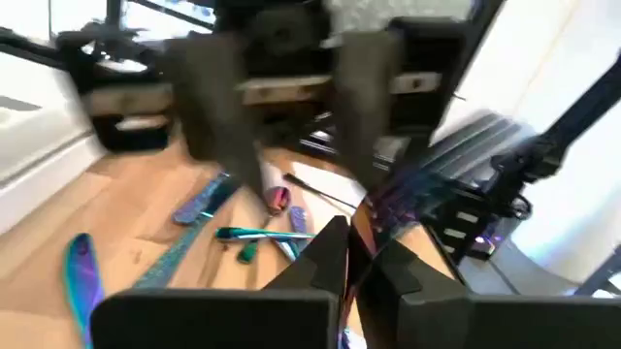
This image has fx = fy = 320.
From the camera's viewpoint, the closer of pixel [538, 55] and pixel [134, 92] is pixel [134, 92].
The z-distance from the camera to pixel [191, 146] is 14.5 cm.
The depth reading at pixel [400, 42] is 15.1 cm.
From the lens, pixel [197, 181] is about 37.2 cm away.
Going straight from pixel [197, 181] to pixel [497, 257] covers 260.5 cm.
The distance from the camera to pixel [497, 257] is 238.1 cm.
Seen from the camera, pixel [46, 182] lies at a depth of 24.4 cm.
